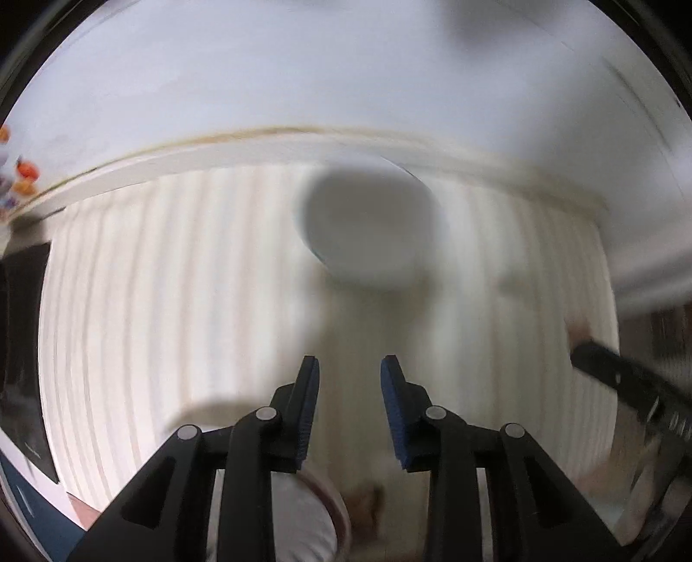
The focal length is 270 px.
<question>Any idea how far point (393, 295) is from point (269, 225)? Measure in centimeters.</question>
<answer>15.0 cm</answer>
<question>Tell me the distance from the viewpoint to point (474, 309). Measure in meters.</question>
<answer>0.281 m</answer>
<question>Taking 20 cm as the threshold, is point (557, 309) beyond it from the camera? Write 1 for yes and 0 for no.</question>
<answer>1</answer>
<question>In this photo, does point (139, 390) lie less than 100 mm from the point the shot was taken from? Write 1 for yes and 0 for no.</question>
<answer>0</answer>
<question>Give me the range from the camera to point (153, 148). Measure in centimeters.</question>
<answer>25.2 cm</answer>
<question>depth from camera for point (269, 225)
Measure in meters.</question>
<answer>0.267 m</answer>
